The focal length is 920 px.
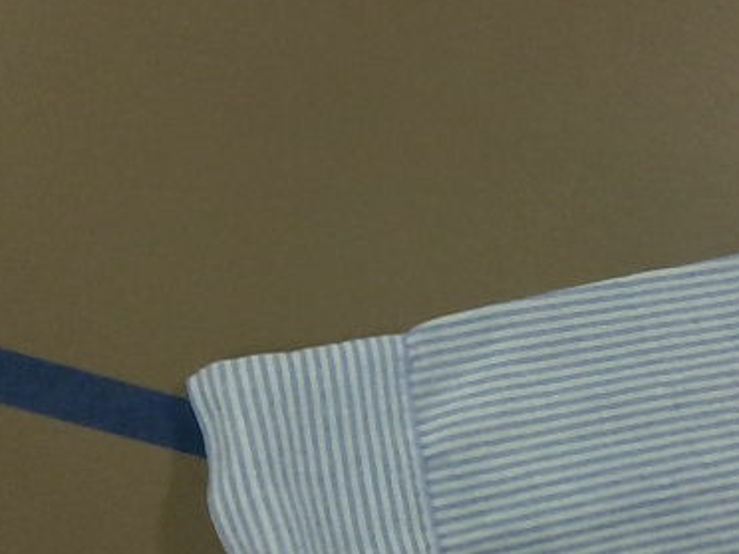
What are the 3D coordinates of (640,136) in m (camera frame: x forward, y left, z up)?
(0.204, -0.060, 0.031)

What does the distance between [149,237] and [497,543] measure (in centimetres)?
8.9

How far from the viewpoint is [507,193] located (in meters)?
0.196

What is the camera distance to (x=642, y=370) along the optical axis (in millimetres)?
187

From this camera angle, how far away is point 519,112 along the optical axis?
201 millimetres

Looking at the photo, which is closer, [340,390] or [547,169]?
[340,390]

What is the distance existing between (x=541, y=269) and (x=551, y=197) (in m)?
0.016

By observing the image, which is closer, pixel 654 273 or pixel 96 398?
pixel 96 398

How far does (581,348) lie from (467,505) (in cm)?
4.1

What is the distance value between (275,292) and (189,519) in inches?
1.81

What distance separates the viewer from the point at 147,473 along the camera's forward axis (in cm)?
17.0

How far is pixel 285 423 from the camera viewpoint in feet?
0.560

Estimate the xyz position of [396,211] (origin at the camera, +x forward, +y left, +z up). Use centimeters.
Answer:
(19.1, -0.6, 1.3)

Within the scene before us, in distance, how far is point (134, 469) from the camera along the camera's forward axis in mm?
170

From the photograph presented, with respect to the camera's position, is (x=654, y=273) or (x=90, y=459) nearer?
(x=90, y=459)

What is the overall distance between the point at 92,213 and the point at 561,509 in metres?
0.107

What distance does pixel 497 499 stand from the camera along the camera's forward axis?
0.570 ft

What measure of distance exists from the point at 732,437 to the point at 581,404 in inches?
1.32

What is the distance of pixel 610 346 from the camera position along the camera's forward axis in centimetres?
18.8

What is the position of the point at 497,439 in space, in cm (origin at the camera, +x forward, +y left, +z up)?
(17.8, -2.5, -3.2)

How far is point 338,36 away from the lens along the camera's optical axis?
0.651ft
